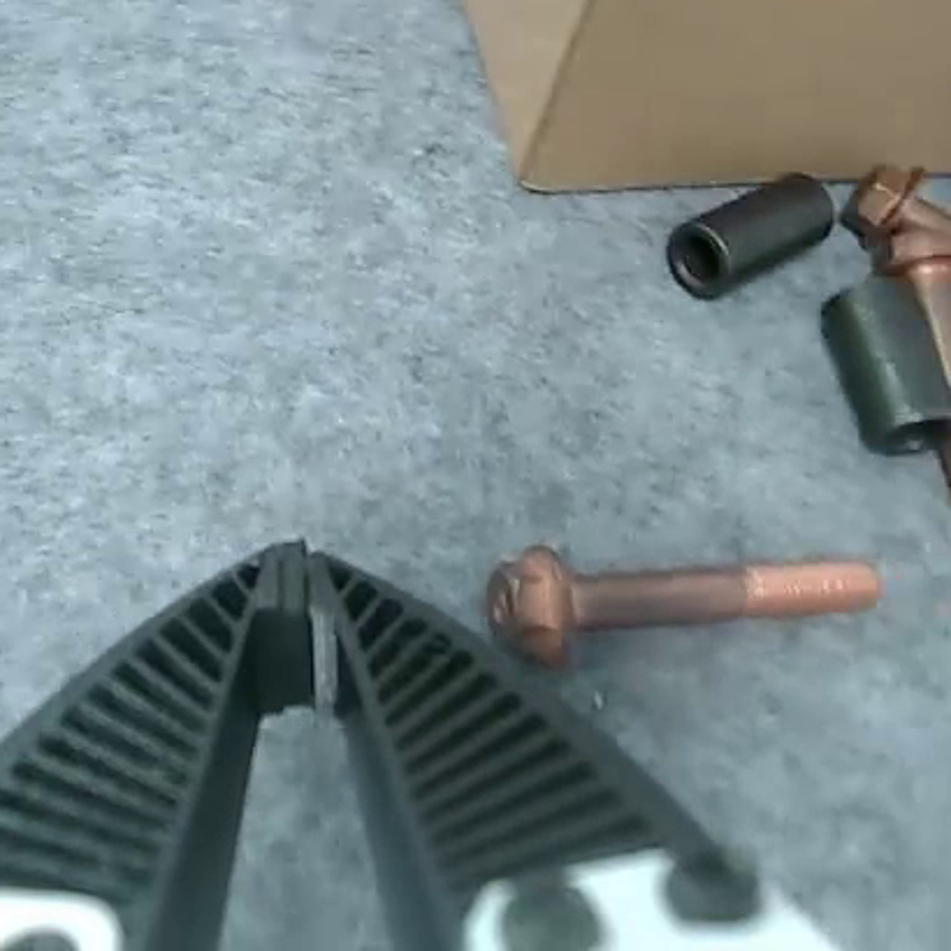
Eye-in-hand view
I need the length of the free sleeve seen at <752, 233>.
About 3.9 centimeters

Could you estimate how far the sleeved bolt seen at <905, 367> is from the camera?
About 21.2 centimeters

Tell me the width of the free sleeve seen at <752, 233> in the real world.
About 1.7 centimeters

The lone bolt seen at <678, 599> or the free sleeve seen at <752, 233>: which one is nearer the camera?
The lone bolt

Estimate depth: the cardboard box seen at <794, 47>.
About 21.5 centimeters

